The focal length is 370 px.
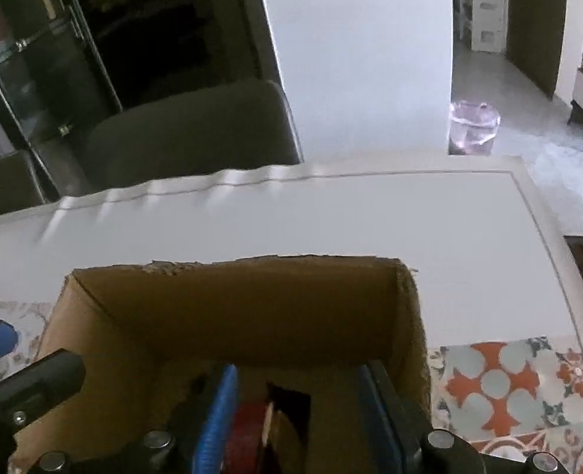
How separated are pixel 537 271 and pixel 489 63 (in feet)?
9.671

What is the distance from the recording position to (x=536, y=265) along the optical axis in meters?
0.332

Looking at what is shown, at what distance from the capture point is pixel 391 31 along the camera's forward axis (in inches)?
39.43

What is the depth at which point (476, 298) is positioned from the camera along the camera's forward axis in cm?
32.2

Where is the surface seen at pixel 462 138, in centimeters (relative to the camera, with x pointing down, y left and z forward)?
(-43.1, -72.0, 140.0)

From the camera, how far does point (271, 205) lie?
0.473 metres

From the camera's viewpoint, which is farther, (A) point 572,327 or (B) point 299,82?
(B) point 299,82

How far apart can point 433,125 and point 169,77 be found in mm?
1078

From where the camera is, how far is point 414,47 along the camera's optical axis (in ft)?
3.388

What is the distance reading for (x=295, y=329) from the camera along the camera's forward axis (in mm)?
247

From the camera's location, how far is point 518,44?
226.2 cm

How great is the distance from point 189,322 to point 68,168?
6.005ft

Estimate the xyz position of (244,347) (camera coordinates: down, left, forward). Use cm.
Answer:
(8.6, 3.7, 27.6)

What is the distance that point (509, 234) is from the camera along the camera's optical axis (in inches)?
14.49

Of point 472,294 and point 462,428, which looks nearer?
point 462,428

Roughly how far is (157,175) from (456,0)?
3417 mm

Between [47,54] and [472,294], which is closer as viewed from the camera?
[472,294]

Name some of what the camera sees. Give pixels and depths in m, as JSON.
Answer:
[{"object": "dark packet", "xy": [287, 433], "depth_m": 0.244}]
